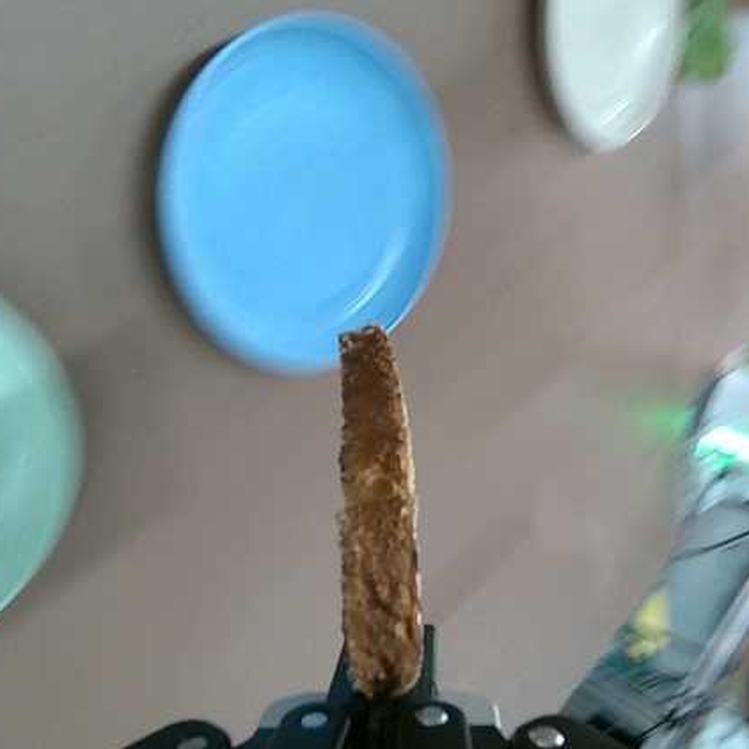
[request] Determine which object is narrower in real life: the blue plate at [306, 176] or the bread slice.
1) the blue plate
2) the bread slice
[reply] 2
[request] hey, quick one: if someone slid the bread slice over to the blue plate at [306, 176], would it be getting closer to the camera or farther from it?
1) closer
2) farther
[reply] 2
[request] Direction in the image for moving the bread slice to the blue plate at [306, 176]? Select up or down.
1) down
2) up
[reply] 2
